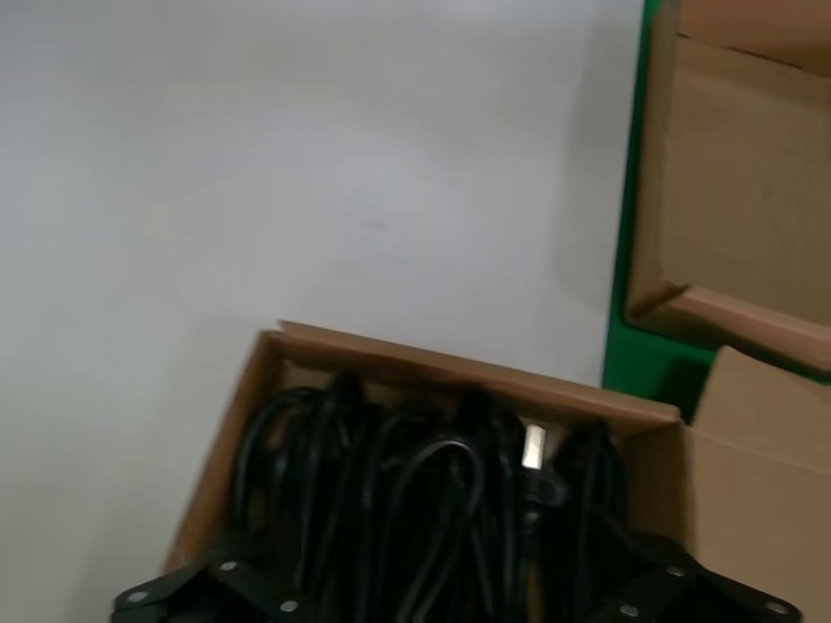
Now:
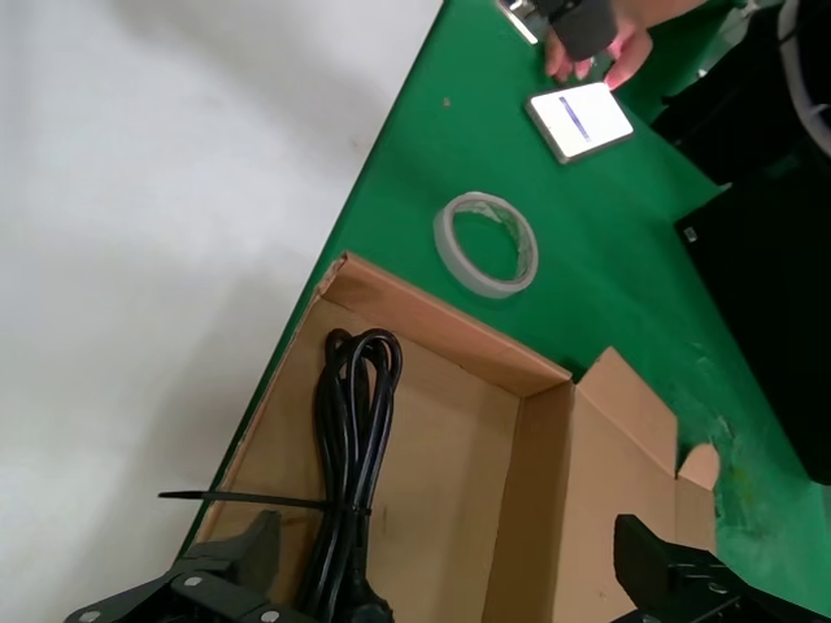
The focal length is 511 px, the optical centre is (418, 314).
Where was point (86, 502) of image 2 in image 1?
[548, 185]
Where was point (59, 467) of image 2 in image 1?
[522, 164]
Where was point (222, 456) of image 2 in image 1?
[626, 152]
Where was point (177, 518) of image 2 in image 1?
[610, 193]
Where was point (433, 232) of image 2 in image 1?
out of view
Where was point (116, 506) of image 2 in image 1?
[567, 187]
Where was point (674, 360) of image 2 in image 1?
out of view
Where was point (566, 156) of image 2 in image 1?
out of view
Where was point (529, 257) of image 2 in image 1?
out of view
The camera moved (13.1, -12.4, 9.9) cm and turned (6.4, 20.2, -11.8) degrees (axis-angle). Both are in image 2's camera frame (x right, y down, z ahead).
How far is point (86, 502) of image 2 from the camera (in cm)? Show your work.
In image 1: (548, 185)
Lens distortion: small
Corrected for the turn = (548, 185) rotated by (-6.4, -20.2, 11.8) degrees = (382, 257)
Disparity in x = 382 − 86 = 296 px
Pixels from centre = 382 − 418 = -36 px
Depth = (focal length × move right − pixels from centre × move ahead) ÷ disparity = (511 × 13.1 − (-36) × 9.9) ÷ 296 = (6694.1 − (-356.4)) ÷ 296 = 7050.5 ÷ 296 = 23.8 cm
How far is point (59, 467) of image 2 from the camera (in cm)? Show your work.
In image 1: (522, 164)
Lens distortion: small
Corrected for the turn = (522, 164) rotated by (-6.4, -20.2, 11.8) degrees = (362, 231)
Disparity in x = 362 − 59 = 303 px
Pixels from centre = 362 − 418 = -56 px
Depth = (focal length × move right − pixels from centre × move ahead) ÷ disparity = (511 × 13.1 − (-56) × 9.9) ÷ 303 = (6694.1 − (-554.4)) ÷ 303 = 7248.5 ÷ 303 = 23.9 cm
